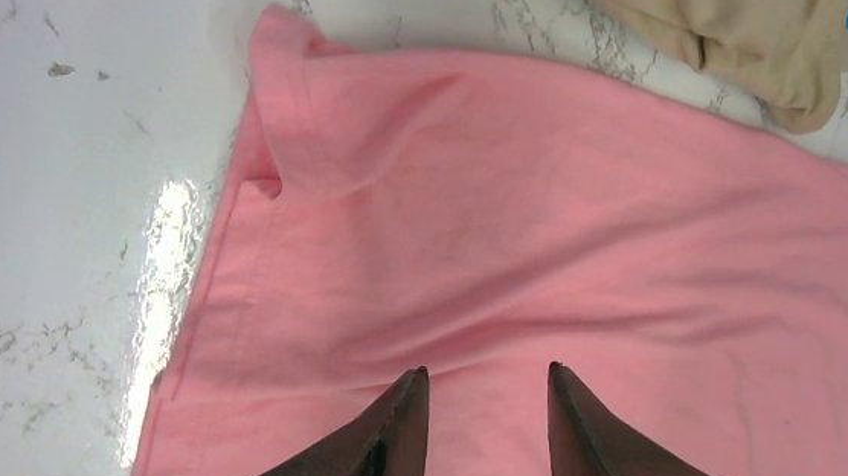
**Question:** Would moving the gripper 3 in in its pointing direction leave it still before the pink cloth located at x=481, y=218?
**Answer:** yes

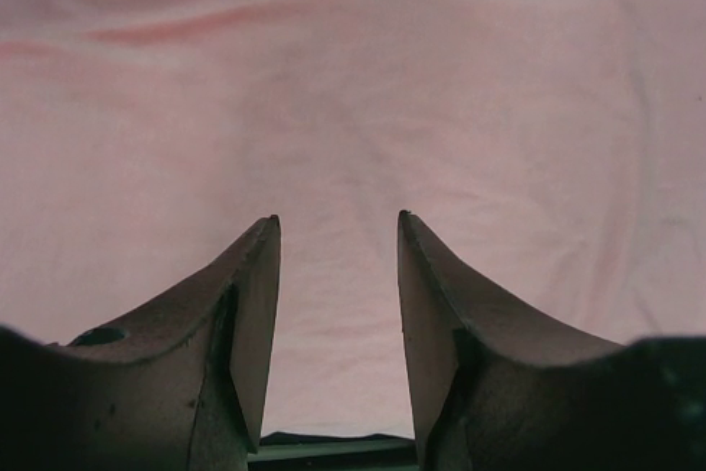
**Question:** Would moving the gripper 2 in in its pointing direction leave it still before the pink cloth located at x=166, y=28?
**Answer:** yes

